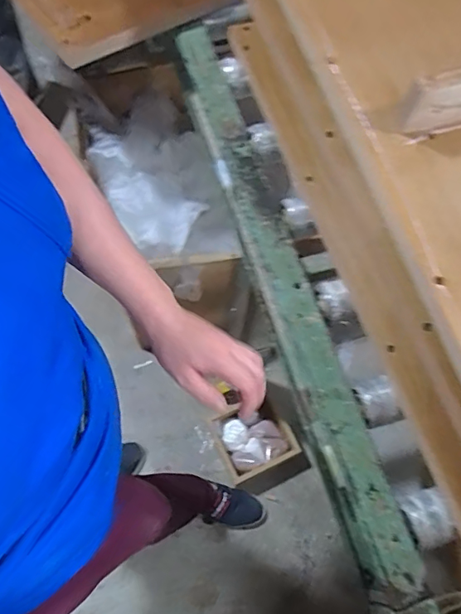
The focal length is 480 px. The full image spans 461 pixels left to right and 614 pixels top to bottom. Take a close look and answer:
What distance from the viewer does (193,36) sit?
2.856 feet

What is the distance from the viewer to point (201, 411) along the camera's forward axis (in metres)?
1.29

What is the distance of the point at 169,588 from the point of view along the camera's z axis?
1.11m

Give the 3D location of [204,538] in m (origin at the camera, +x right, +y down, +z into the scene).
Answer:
(-0.065, 0.586, 1.171)

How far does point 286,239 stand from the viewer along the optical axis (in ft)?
2.30

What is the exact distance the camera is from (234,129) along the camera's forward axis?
0.78m

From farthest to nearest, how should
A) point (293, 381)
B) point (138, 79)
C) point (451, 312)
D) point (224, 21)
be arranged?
point (138, 79)
point (224, 21)
point (293, 381)
point (451, 312)

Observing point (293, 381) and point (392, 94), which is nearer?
point (392, 94)

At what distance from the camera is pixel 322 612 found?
1079mm

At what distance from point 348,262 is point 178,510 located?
27.31 inches

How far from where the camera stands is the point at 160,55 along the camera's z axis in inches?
53.07

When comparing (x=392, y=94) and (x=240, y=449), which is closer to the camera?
(x=392, y=94)

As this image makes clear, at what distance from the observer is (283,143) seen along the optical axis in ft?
2.43

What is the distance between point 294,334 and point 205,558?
807 millimetres

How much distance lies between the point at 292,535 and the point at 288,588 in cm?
12.3

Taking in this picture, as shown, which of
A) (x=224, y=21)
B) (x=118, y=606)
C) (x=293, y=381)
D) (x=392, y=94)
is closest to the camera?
(x=392, y=94)

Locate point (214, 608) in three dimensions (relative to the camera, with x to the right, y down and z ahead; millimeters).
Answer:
(-39, 728, 1098)

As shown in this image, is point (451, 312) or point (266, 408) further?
point (266, 408)

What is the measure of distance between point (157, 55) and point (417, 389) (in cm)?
117.2

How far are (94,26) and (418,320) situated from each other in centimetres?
70.6

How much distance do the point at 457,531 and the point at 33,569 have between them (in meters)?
0.43

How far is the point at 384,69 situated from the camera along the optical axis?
54.6 centimetres

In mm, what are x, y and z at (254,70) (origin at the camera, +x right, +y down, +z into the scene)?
(40, -364, 790)
